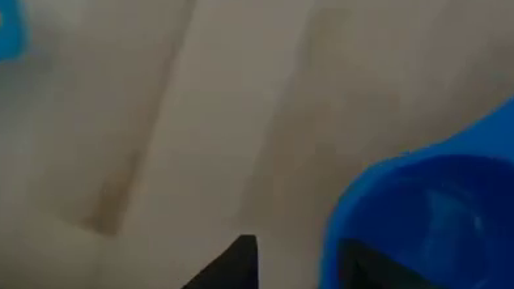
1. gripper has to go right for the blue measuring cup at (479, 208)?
yes
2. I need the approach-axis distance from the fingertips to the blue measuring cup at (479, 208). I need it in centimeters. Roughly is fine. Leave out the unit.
4
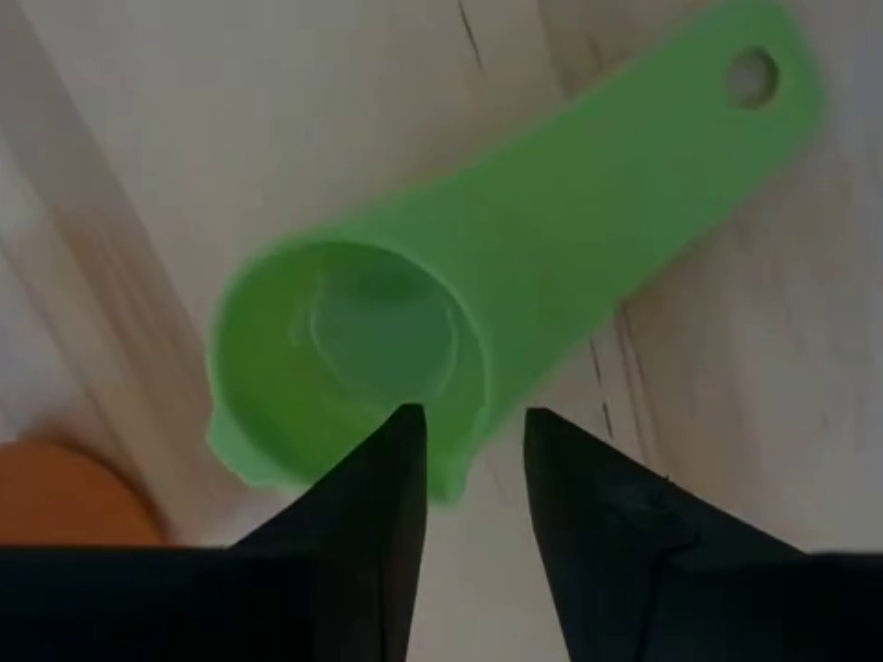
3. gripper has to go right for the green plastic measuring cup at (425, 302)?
no
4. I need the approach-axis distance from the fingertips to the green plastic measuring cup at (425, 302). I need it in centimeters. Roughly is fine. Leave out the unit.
3
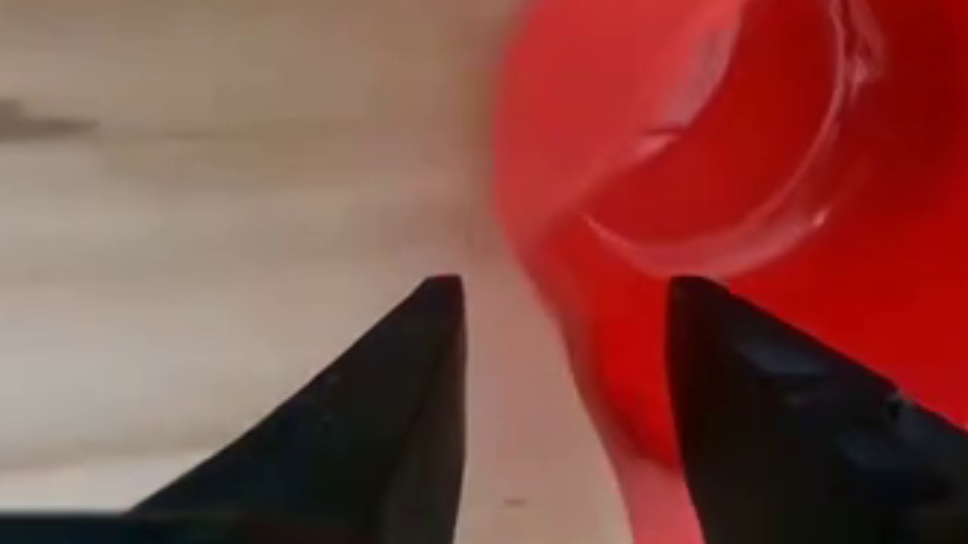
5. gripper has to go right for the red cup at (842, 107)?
yes
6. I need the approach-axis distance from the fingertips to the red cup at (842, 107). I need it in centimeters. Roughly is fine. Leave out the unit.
4
